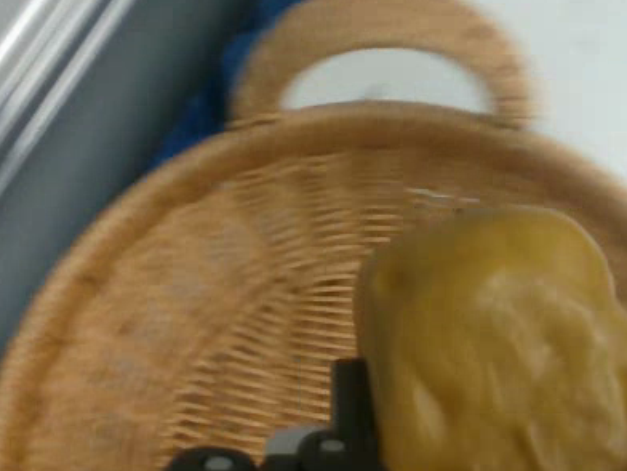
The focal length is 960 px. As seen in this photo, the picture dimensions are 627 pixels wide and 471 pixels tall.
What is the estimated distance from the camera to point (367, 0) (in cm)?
33.5

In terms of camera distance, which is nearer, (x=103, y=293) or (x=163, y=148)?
(x=103, y=293)

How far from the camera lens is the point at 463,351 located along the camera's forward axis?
0.481 feet

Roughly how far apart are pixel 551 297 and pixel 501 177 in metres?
0.226

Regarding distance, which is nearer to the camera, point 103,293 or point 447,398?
point 447,398

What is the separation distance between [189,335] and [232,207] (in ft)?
0.190

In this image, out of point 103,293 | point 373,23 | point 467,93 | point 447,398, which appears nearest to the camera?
point 447,398

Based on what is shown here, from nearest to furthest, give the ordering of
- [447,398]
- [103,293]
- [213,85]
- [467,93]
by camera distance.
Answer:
[447,398] < [103,293] < [467,93] < [213,85]

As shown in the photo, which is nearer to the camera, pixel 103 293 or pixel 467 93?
pixel 103 293

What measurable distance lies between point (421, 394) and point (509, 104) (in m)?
0.216

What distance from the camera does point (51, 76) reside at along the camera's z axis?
56.7 cm

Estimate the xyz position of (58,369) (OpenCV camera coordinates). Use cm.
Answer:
(-9.6, 5.0, 36.7)

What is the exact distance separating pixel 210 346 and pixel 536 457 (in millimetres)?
275

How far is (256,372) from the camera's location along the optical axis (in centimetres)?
40.7

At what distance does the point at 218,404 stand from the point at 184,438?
0.019 metres

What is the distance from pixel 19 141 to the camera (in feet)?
1.863

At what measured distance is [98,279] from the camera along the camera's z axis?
36.7cm

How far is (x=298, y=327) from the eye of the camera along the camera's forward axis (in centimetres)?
41.1

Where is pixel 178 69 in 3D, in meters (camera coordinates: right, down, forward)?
(-0.100, -0.123, 0.721)

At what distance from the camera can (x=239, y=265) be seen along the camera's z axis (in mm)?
405

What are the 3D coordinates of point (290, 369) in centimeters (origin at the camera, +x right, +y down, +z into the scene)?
(-1.0, 5.6, 40.7)

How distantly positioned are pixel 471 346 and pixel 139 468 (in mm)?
275

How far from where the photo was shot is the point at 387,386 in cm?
15.0
